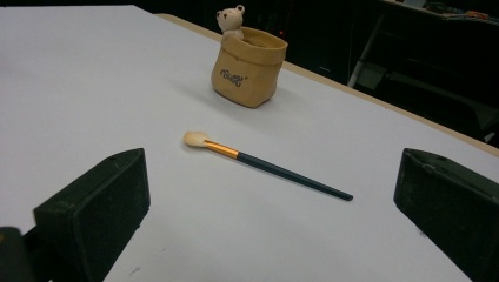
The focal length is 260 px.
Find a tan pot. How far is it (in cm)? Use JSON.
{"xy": [245, 73], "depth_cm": 29.4}
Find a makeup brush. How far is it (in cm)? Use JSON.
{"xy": [197, 139], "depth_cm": 23.9}
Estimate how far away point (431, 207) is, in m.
0.072
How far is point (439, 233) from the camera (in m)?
0.070
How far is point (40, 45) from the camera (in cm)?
35.3
